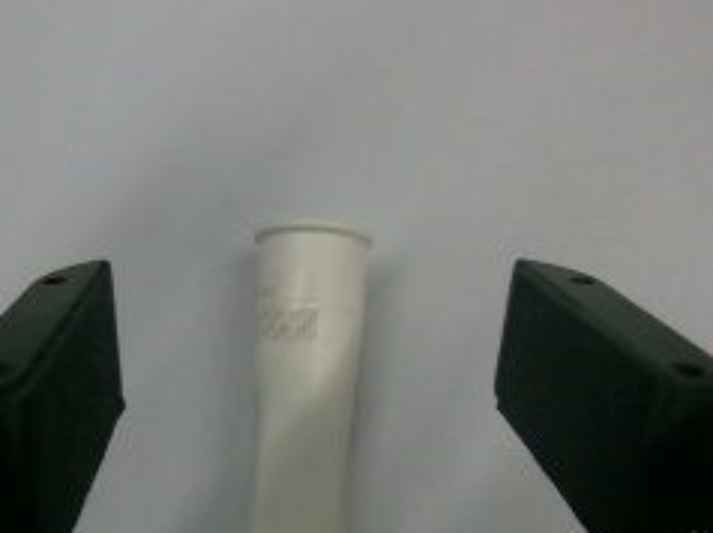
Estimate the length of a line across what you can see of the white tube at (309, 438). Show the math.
True size ≈ 1.9 cm
Endpoints: (260, 437), (350, 439)
Size in the image = √((350 − 260)² + (439 − 437)²) = 90 px
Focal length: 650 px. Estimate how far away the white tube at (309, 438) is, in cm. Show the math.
Depth = focal length × true size / size in the image = 650 × 1.9 / 90 = 13.7 cm
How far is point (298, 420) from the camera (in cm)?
13.9
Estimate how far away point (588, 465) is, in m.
0.085
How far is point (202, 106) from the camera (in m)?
0.176
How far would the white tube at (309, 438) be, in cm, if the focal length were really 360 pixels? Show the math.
Depth = focal length × true size / size in the image = 360 × 1.9 / 90 = 7.6 cm
